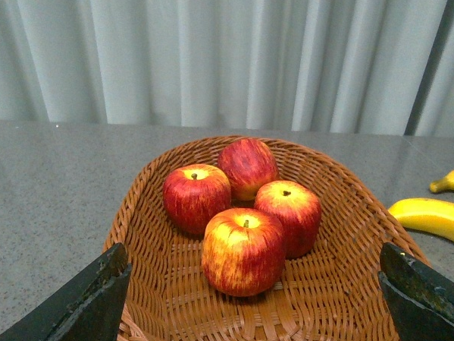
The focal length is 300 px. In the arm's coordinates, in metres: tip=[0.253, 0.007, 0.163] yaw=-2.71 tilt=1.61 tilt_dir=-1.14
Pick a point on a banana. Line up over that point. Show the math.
Banana: pixel (439, 217)
Spot straight below the gripper: below the picture
Offset right in the picture ≈ 0.241 m
Offset up in the picture ≈ 0.201 m
Picture right, in the arm's axes = (cos(yaw), sin(yaw)) = (cos(-2.71), sin(-2.71)) = (-0.908, -0.418)
Picture up, in the arm's axes = (-sin(yaw), cos(yaw)) = (0.418, -0.908)
Move = offset right * picture right + offset up * picture up = 0.241 * (-0.908, -0.418) + 0.201 * (0.418, -0.908) = (-0.135, -0.283) m
Goal = tip + move = (0.253, 0.007) + (-0.135, -0.283) = (0.118, -0.276) m
Distance to move = sqrt((-0.135)^2 + (-0.283)^2) = 0.314 m
Lined up before the move (within 0.02 m)? 0.314 >= 0.02, so no
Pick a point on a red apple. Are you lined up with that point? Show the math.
Red apple: pixel (196, 191)
Spot straight below the gripper: below the picture
Offset right in the picture ≈ -0.030 m
Offset up in the picture ≈ 0.174 m
Picture right, in the arm's axes = (cos(yaw), sin(yaw)) = (cos(-2.71), sin(-2.71)) = (-0.908, -0.418)
Picture up, in the arm's axes = (-sin(yaw), cos(yaw)) = (0.418, -0.908)
Move = offset right * picture right + offset up * picture up = -0.030 * (-0.908, -0.418) + 0.174 * (0.418, -0.908) = (0.100, -0.145) m
Goal = tip + move = (0.253, 0.007) + (0.100, -0.145) = (0.353, -0.138) m
Distance to move = sqrt(0.100^2 + (-0.145)^2) = 0.176 m
Lined up (within 0.02 m)? 0.176 >= 0.02, so no
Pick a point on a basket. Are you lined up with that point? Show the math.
Basket: pixel (324, 312)
Spot straight below the gripper: below the picture
Offset right in the picture ≈ 0.079 m
Offset up in the picture ≈ 0.087 m
Picture right, in the arm's axes = (cos(yaw), sin(yaw)) = (cos(-2.71), sin(-2.71)) = (-0.908, -0.418)
Picture up, in the arm's axes = (-sin(yaw), cos(yaw)) = (0.418, -0.908)
Move = offset right * picture right + offset up * picture up = 0.079 * (-0.908, -0.418) + 0.087 * (0.418, -0.908) = (-0.035, -0.112) m
Goal = tip + move = (0.253, 0.007) + (-0.035, -0.112) = (0.218, -0.105) m
Distance to move = sqrt((-0.035)^2 + (-0.112)^2) = 0.117 m
Lined up (within 0.02 m)? 0.117 >= 0.02, so no
